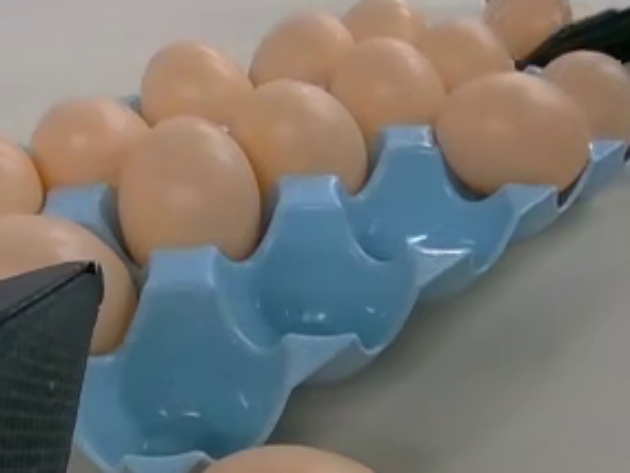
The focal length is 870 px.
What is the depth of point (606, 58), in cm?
29.6
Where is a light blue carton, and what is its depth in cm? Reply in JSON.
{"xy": [227, 336], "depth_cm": 19.9}
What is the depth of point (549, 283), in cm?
26.2
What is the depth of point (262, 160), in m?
0.23
